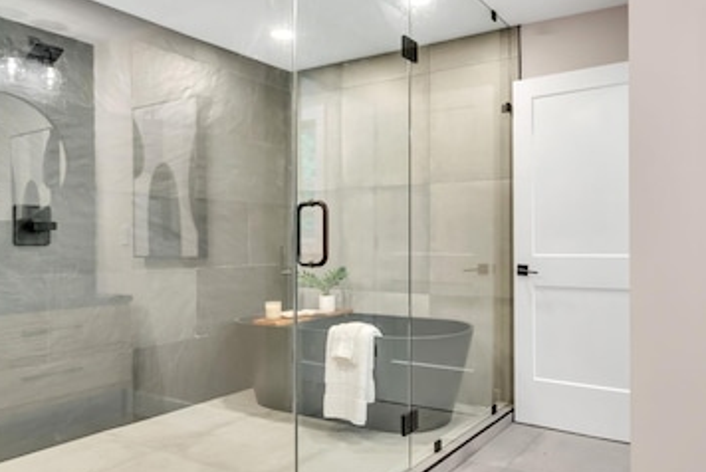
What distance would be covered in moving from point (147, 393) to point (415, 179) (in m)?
1.76

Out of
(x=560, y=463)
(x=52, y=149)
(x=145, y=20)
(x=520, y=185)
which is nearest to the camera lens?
(x=52, y=149)

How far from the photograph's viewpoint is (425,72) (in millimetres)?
3155

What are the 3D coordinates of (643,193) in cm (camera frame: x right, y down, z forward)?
(113, -17, 200)

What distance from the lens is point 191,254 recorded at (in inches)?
88.7

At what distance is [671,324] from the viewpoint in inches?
76.1

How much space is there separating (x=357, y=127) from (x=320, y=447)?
1.56m

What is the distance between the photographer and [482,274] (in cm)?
352

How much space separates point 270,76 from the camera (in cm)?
234

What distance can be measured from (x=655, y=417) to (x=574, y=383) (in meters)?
1.29

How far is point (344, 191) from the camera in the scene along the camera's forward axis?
9.13 ft

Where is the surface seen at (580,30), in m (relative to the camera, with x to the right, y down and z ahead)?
(1.47, -1.32, 3.36)

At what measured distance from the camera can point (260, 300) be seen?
2.31m

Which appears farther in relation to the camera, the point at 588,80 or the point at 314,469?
the point at 588,80

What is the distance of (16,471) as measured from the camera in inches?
71.2

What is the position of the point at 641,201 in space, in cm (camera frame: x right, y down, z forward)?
(113, -14, 200)

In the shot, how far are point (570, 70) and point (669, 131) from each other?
63.3 inches

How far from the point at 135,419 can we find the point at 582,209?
8.49 feet

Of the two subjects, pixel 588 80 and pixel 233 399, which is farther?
pixel 588 80

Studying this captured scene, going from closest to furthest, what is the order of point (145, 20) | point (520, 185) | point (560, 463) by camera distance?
point (145, 20) → point (560, 463) → point (520, 185)

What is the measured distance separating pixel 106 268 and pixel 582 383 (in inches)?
105

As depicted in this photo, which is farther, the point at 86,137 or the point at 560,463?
the point at 560,463

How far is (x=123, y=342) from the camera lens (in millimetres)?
2047
